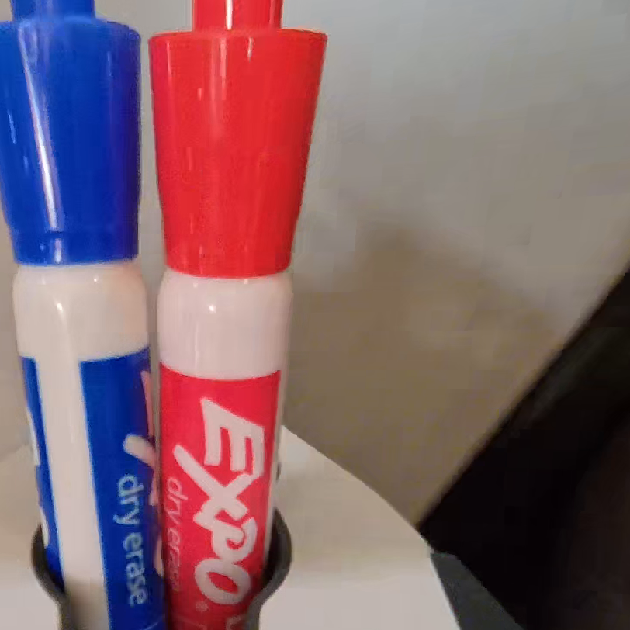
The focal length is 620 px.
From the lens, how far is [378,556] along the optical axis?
0.301 ft

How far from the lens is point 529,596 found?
0.265 m

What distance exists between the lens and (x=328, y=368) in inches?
7.89

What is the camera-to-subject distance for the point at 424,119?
22.2 centimetres

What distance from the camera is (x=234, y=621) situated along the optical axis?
0.290 feet
